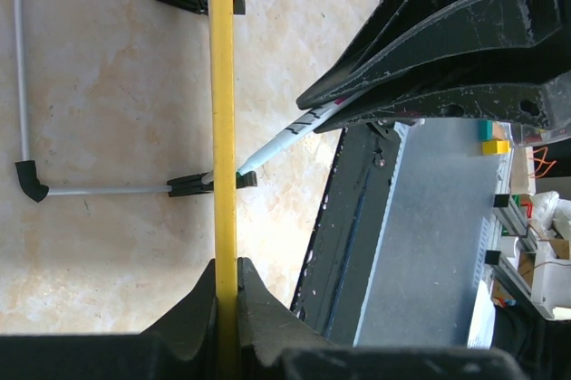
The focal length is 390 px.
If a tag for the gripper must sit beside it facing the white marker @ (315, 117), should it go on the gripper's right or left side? right
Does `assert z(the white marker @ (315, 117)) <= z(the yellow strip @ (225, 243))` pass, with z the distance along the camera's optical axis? no
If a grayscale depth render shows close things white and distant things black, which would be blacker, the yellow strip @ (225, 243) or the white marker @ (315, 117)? the white marker
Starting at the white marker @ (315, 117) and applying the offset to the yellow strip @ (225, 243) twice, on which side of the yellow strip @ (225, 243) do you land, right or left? left
